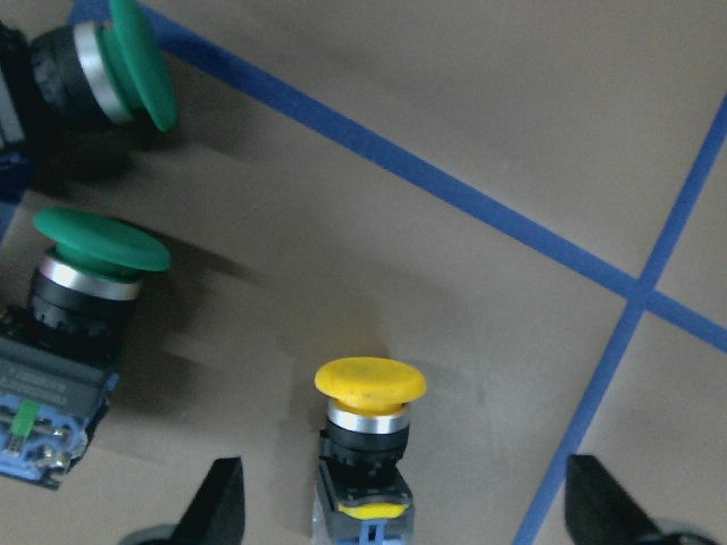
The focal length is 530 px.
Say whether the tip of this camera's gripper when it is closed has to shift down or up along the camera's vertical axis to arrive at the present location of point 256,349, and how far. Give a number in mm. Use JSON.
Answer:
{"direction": "up", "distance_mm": 30}

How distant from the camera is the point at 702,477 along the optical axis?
255mm

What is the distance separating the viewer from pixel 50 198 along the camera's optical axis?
0.172 m

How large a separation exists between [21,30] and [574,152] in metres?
0.205

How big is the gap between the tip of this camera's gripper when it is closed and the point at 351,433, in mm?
23

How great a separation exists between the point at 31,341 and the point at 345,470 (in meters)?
0.105

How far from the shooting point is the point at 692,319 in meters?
0.242

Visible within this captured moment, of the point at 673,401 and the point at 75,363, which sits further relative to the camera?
the point at 673,401

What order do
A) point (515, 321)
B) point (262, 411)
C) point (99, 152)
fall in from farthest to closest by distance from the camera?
point (515, 321) → point (262, 411) → point (99, 152)

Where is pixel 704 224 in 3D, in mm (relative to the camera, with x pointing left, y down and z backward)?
(-152, -22, -237)

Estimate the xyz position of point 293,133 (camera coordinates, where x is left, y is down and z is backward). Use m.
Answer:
(0.027, -0.050, -0.189)

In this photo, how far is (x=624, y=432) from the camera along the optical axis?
9.48 inches

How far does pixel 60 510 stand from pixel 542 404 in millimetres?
191

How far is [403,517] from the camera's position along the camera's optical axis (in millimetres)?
177

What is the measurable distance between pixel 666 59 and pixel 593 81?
3.7 centimetres

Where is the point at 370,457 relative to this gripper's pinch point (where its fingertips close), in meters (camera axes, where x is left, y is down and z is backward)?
(0.011, 0.003, -0.015)

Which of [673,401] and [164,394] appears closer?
[164,394]

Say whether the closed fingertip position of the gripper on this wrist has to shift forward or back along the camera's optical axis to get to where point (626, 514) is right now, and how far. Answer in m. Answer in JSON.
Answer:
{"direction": "back", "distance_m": 0.047}

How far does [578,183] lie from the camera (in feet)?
0.719

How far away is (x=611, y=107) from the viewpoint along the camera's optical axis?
21.9cm

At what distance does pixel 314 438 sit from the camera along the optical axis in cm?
20.4

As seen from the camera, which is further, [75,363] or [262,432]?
[262,432]

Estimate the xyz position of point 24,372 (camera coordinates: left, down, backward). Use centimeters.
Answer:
(9.8, 2.9, -14.9)

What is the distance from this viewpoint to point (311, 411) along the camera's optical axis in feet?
0.666

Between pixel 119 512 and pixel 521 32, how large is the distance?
23.6 centimetres

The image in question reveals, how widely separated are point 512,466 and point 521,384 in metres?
0.037

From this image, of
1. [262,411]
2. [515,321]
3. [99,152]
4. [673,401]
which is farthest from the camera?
[673,401]
